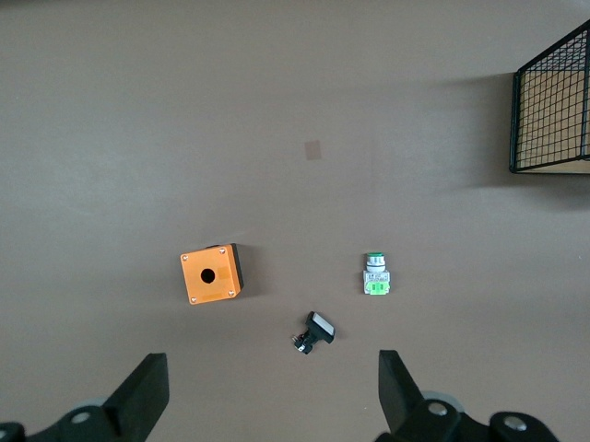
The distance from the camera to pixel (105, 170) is 0.591 metres.
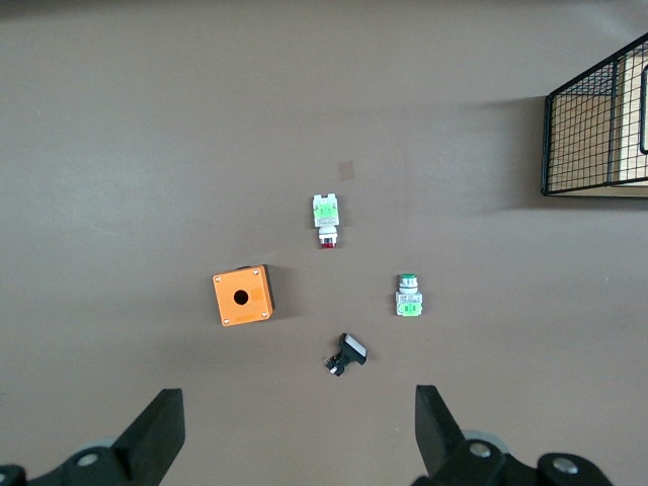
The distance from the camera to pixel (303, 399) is 0.649 metres.
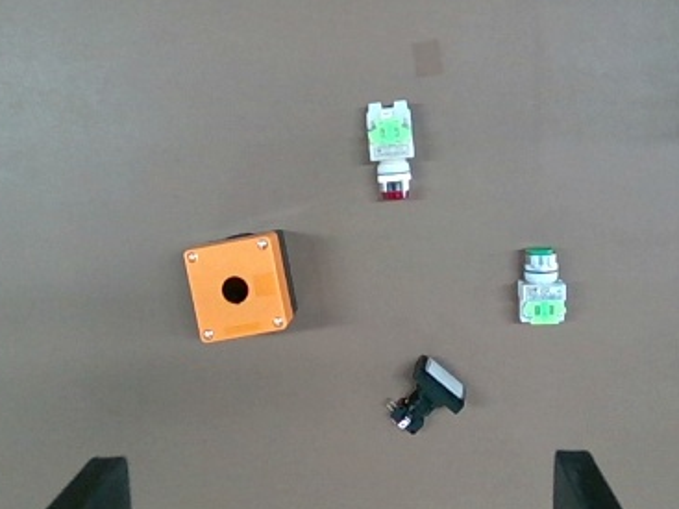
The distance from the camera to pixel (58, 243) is 0.660 metres.
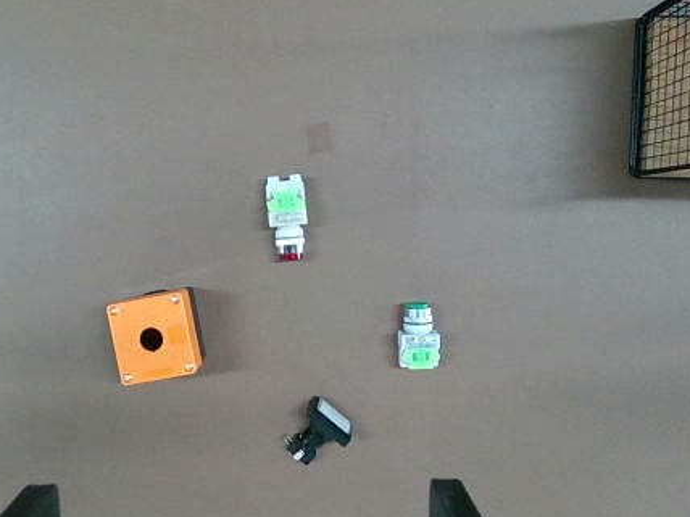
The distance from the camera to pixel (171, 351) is 0.564 metres.
